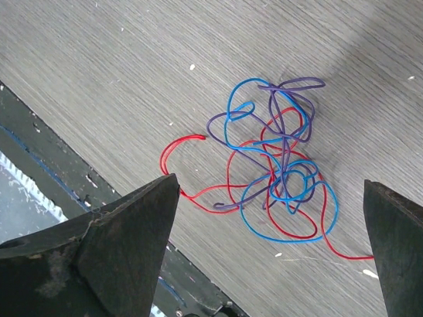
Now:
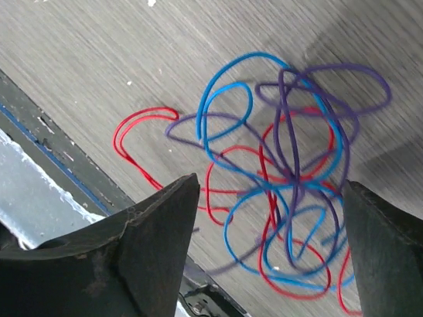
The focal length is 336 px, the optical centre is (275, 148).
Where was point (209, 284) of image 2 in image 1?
[224, 303]
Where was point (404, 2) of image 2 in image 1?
[322, 42]
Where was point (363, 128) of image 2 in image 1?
[318, 113]
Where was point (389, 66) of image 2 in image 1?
[323, 74]
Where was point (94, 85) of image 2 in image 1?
[143, 132]
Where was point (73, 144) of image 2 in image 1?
[113, 191]
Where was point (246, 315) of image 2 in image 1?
out of view
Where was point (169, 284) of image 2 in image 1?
on the gripper
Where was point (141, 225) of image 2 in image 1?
on the gripper
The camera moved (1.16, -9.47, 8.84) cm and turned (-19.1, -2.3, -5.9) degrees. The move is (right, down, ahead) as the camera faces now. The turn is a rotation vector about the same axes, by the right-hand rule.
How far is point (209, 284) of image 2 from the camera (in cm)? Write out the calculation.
Match in image 1: (224, 303)
Lens distortion: small
Without the rotation = (224, 303) rotated by (19.1, 2.3, 5.9) degrees = (233, 176)
Shift in y = 176 - 284 = -108 px
Pixels from centre = 176 - 148 = 28 px
Depth = (focal length * move down - pixels from centre * move ahead) / shift = (336 * (-9.47) - 28 * 8.84) / (-108) = (-3181.92 - 247.52) / (-108) = -3429.44 / (-108) = 31.8 cm
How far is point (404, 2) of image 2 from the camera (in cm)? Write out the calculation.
Match in image 1: (322, 42)
Lens distortion: small
Without the rotation = (322, 42) rotated by (19.1, 2.3, 5.9) degrees = (365, -95)
Shift in y = -95 - 2 = -97 px
Pixels from centre = -95 - 148 = -243 px
Depth = (focal length * move down - pixels from centre * move ahead) / shift = (336 * (-9.47) - (-243) * 8.84) / (-97) = (-3181.92 - (-2148.12)) / (-97) = -1033.8 / (-97) = 10.7 cm
